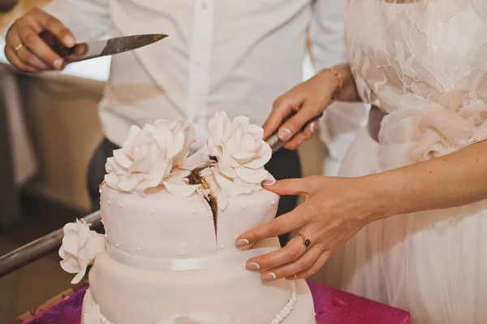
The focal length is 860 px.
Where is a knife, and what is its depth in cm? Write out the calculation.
Position in the image: (99, 45)
Endpoints: (52, 49), (165, 36)
Apparent span = sqrt((165 - 52)**2 + (49 - 36)**2) = 114 px
Physical span ~ 16.3 cm
Depth = focal length * physical span / apparent span = 860 * 16.3 / 114 = 123.0 cm
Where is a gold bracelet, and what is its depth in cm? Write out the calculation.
Position in the image: (338, 80)
Endpoints: (334, 67), (336, 99)
Apparent span = sqrt((336 - 334)**2 + (99 - 67)**2) = 32 px
Physical span ~ 5.0 cm
Depth = focal length * physical span / apparent span = 860 * 5.0 / 32 = 134.4 cm
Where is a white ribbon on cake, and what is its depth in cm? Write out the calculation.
Position in the image: (186, 262)
Endpoints: (108, 254), (275, 249)
Apparent span = sqrt((275 - 108)**2 + (254 - 249)**2) = 167 px
Physical span ~ 19.2 cm
Depth = focal length * physical span / apparent span = 860 * 19.2 / 167 = 98.9 cm
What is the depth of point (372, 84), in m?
1.233
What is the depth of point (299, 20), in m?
1.557
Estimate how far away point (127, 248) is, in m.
1.002
